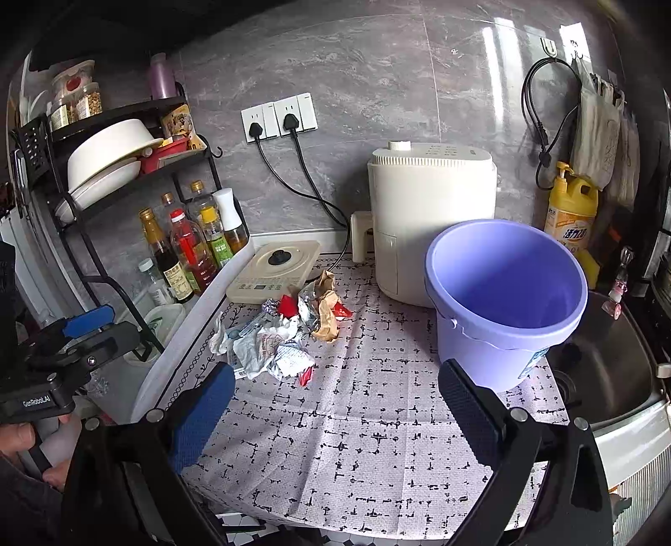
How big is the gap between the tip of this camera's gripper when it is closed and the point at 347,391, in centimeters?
23.1

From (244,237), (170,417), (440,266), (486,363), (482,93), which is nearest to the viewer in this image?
(170,417)

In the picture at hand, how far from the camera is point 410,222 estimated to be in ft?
1.132

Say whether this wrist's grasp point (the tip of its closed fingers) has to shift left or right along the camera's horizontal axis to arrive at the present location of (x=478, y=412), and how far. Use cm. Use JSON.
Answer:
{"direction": "right", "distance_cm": 4.9}

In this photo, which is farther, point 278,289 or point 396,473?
point 278,289

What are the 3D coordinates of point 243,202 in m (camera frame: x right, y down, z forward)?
(-0.245, -0.230, 0.634)

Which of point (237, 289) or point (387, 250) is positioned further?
point (237, 289)

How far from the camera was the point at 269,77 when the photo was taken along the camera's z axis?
41.8cm

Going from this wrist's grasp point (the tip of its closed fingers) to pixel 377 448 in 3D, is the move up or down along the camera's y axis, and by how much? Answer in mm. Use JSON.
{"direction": "down", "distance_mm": 154}

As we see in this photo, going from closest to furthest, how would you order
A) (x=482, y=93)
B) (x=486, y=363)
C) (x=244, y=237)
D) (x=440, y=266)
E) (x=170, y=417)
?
1. (x=170, y=417)
2. (x=486, y=363)
3. (x=440, y=266)
4. (x=482, y=93)
5. (x=244, y=237)

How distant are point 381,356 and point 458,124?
0.481 m

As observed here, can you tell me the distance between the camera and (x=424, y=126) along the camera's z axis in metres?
0.434

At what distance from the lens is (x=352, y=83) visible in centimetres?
40.6

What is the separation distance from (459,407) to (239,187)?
2.224 feet

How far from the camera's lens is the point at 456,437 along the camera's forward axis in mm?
250

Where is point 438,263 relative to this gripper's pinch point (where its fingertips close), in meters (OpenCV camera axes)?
(0.119, -0.065, 0.155)

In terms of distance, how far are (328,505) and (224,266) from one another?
550 millimetres

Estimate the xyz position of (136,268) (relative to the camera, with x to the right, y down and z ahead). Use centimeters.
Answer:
(-51.4, -5.1, 52.0)

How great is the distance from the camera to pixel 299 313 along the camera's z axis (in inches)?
15.98

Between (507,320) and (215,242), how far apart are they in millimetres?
635

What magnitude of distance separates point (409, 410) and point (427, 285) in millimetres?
165

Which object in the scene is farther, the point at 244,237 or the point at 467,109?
the point at 244,237

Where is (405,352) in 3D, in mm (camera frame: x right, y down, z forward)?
(106, 97, 371)

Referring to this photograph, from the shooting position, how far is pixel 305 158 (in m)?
0.534

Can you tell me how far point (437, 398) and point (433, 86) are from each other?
1.836 feet

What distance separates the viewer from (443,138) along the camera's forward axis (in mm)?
439

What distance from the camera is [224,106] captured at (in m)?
0.471
